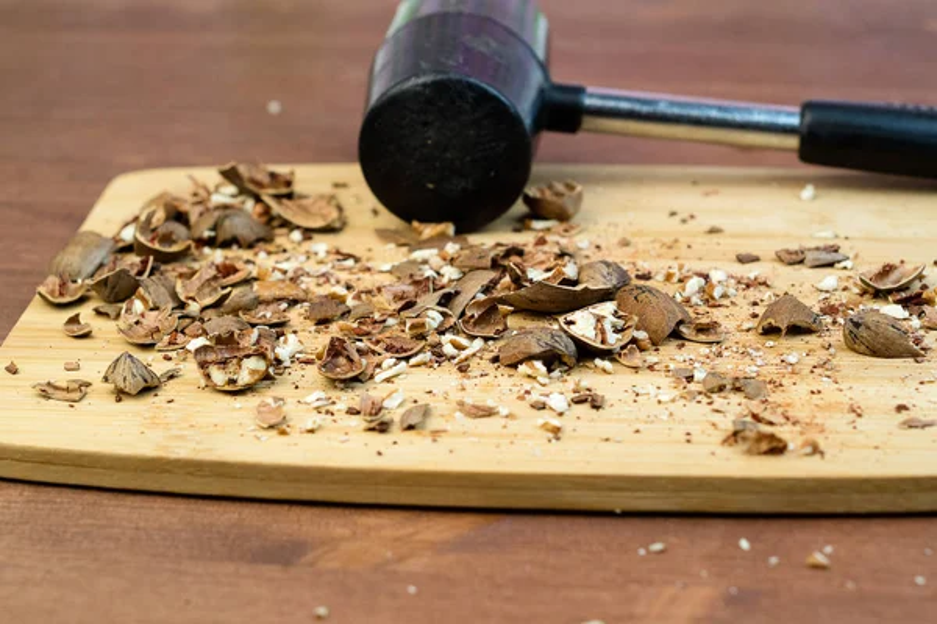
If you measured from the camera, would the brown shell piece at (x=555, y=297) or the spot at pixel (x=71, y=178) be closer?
The brown shell piece at (x=555, y=297)

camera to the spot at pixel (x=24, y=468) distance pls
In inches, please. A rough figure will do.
20 in

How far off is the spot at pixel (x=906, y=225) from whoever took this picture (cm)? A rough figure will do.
61 cm

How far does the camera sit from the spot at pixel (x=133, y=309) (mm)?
561 mm

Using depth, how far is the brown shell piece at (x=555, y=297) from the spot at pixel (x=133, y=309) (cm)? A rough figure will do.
12 cm

